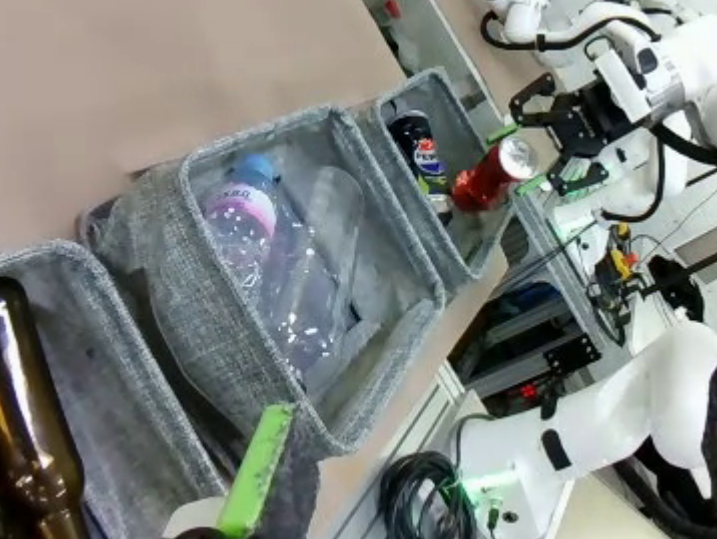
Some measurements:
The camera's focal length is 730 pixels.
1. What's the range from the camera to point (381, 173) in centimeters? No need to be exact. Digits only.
68
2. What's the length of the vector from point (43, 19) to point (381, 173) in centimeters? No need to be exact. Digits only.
33
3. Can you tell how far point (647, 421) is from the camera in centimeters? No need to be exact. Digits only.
85
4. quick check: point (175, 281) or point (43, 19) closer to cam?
point (175, 281)
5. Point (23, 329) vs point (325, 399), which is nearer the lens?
point (23, 329)
